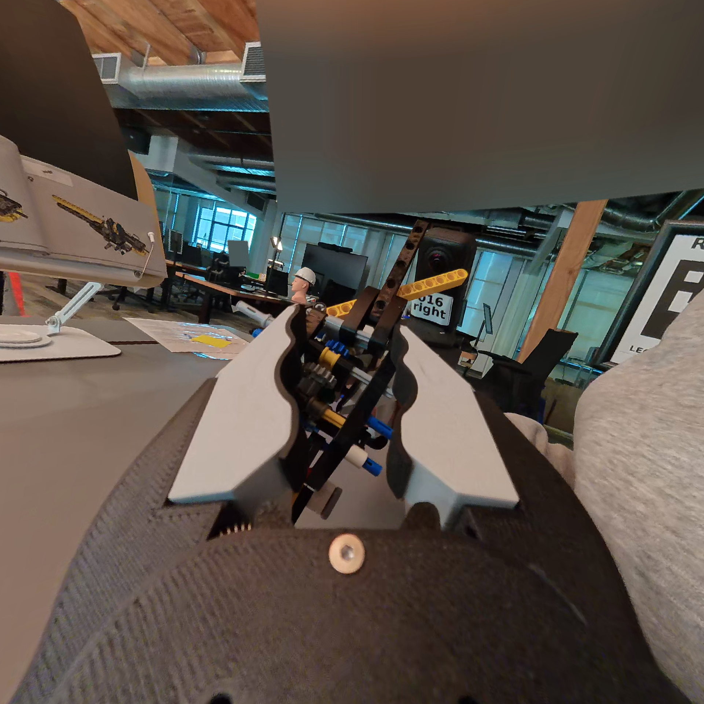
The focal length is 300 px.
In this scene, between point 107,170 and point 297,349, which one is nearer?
point 297,349

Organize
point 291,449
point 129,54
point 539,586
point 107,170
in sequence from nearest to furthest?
point 539,586 < point 291,449 < point 107,170 < point 129,54

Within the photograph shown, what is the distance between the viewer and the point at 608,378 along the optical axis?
0.158m

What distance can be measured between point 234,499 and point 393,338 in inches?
3.49

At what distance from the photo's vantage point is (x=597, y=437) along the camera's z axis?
0.436 feet

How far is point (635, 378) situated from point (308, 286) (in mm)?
3363

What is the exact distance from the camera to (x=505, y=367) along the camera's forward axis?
6.746ft

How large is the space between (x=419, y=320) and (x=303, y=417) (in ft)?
0.597

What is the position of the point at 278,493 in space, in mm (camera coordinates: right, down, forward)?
(-17, 33, 70)

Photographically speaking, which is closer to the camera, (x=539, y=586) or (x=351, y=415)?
(x=539, y=586)

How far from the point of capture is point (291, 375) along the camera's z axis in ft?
0.349

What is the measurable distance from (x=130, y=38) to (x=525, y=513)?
6.098m

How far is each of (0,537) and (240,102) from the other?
433.5cm

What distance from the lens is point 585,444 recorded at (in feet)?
0.452

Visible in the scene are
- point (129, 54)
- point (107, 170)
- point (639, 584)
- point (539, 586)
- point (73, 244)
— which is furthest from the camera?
point (129, 54)

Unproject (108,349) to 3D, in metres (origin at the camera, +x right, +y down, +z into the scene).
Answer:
(-0.409, -0.004, 0.496)

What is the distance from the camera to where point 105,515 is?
61 millimetres

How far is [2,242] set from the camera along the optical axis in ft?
1.044

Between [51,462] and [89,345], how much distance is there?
0.331 metres

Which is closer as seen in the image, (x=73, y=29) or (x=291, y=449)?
(x=291, y=449)

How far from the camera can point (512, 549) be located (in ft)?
0.179

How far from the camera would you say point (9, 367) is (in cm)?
37.0

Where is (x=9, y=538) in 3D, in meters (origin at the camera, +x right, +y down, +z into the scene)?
(-0.210, 0.114, 0.181)
